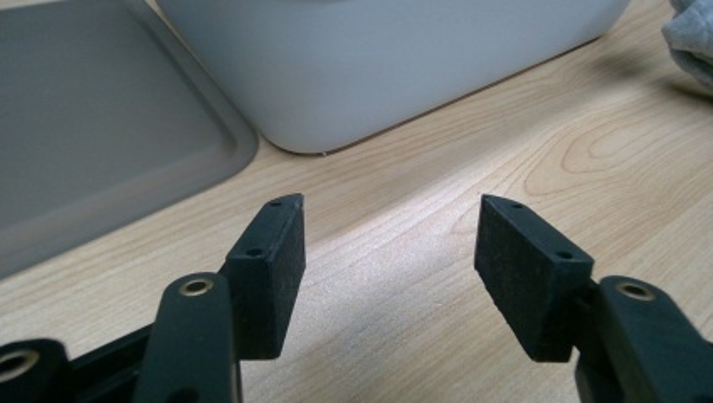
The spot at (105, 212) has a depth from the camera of 5.9 inches.
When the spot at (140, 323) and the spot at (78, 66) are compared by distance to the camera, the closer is the spot at (140, 323).
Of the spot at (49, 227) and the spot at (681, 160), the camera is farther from the spot at (681, 160).
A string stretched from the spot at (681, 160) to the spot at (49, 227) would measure 11.8 inches.
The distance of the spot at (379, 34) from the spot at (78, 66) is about 7.4 inches.
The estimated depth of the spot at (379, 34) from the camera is 5.6 inches.
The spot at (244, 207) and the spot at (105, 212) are 2.2 inches apart.
